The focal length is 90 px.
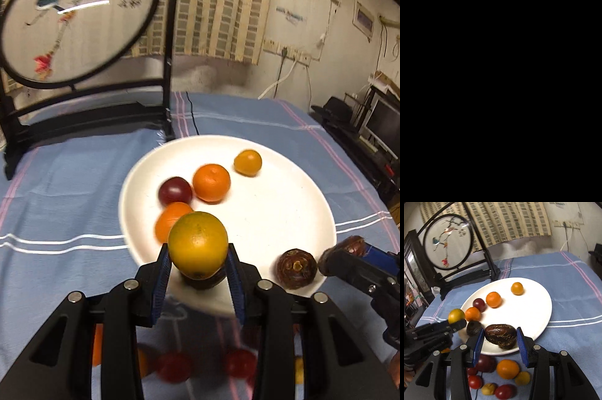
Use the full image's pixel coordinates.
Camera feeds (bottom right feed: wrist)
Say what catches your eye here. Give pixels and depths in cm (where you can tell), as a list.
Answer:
- blue striped cloth (584, 339)
- dark brown rough-skinned fruit (500, 334): 10.4 cm
- dark plum (486, 363): 13.6 cm
- black-framed round screen (447, 241): 31.5 cm

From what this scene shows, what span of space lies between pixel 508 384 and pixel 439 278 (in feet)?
1.956

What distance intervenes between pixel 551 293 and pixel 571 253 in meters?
0.396

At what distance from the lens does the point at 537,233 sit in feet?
2.133

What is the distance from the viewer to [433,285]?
127.7cm

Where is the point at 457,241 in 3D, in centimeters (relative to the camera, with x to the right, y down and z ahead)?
(-20.1, -26.9, 32.2)

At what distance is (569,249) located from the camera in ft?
2.355

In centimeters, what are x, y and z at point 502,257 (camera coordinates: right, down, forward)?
(-0.7, -51.0, 101.7)

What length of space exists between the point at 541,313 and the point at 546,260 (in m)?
0.353

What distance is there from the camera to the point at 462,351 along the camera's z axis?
6.5 centimetres

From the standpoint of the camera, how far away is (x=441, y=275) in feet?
1.546

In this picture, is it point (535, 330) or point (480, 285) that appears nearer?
point (535, 330)

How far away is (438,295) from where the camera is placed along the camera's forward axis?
54.7 centimetres

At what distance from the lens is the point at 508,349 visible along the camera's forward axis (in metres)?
0.150

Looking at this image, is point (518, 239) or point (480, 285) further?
point (518, 239)

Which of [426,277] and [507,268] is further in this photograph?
[426,277]

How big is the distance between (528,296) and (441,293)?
490mm

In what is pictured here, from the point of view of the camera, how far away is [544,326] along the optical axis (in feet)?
0.504
